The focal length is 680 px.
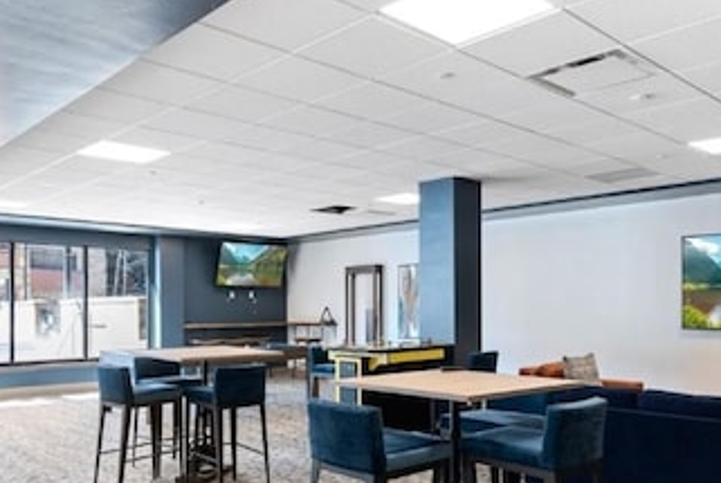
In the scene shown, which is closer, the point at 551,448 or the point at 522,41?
the point at 551,448

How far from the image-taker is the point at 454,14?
340cm

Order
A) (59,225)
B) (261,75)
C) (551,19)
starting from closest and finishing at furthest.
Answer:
(551,19), (261,75), (59,225)

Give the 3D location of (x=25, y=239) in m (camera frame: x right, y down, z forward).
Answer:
(-5.56, -0.01, 11.08)

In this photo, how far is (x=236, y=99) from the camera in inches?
181

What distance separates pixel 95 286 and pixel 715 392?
9.95 metres

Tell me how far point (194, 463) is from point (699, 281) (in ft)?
20.7

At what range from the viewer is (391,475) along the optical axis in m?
2.79

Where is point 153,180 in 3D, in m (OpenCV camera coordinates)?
(-2.25, -0.63, 7.37)

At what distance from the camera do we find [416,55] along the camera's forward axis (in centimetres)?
386

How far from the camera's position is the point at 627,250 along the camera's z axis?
356 inches

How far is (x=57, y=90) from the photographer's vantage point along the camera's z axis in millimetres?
3997

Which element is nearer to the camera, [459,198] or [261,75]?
[261,75]

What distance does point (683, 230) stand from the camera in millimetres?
8513

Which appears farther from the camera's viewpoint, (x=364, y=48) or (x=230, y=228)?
(x=230, y=228)

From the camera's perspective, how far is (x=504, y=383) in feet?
10.5

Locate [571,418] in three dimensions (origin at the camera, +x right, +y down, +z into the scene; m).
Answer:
(0.87, 0.74, 2.78)

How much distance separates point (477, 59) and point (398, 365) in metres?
3.30

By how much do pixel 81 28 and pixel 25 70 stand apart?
733 mm

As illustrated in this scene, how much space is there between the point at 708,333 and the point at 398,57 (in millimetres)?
6195

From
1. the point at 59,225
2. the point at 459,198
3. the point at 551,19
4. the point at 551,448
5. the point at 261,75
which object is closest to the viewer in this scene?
the point at 551,448

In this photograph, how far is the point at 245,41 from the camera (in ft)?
12.0

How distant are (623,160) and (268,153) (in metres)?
3.28
